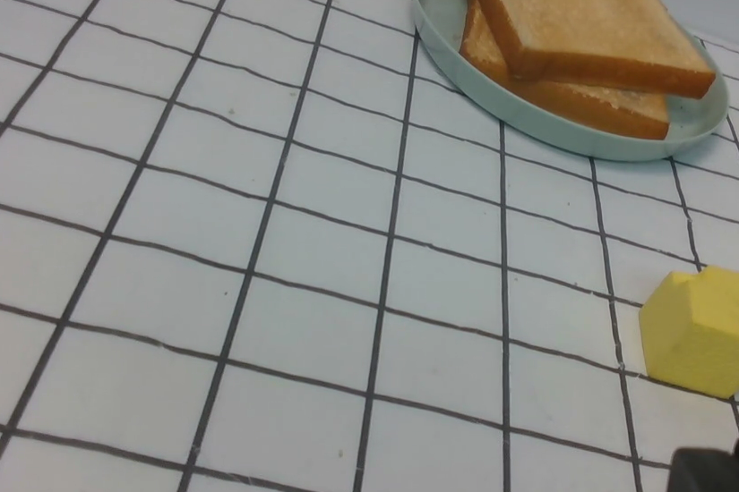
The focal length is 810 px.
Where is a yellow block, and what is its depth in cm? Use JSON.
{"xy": [707, 332], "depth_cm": 28.8}
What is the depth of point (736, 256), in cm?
38.5
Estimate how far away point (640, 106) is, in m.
0.409
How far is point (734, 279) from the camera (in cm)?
31.0
